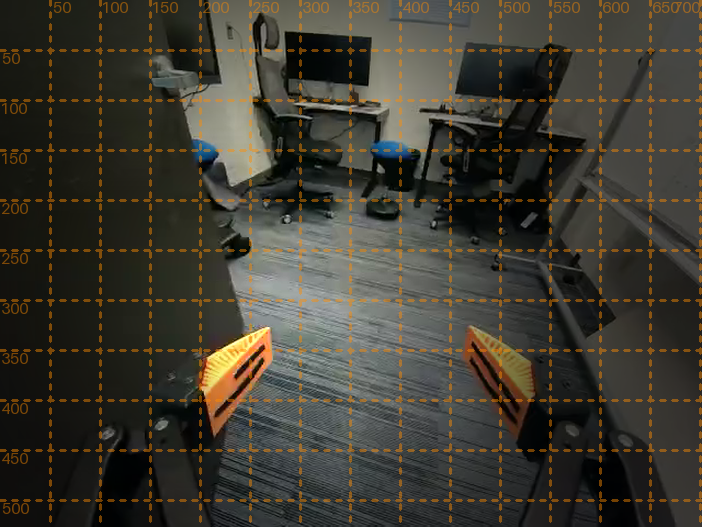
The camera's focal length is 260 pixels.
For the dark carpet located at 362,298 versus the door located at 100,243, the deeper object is the dark carpet.
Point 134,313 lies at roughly 1.7 ft from the camera.
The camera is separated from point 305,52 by 7.9 ft.
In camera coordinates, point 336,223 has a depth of 7.3 ft.
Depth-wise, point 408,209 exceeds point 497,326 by 3.7 ft.
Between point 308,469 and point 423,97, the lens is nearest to point 308,469.
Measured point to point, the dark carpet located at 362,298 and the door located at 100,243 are 3.9 ft apart.
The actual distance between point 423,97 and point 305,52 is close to 3.9 ft.
